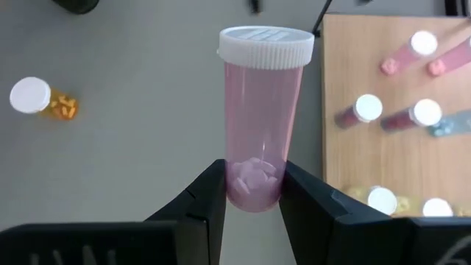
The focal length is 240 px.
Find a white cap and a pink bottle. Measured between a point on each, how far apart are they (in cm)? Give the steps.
White cap: at (259, 47), depth: about 6.0 cm
Pink bottle: at (457, 57), depth: about 26.8 cm
Offset in the image plane: about 25.4 cm
Depth offset = 26.8 - 6.0 = 20.8 cm
Distance = sqrt(offset in the image plane^2 + depth offset^2) = sqrt(25.4^2 + 20.8^2) = 32.8 cm
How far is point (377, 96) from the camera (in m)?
0.301
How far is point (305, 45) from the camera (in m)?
0.062
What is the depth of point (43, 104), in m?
0.292
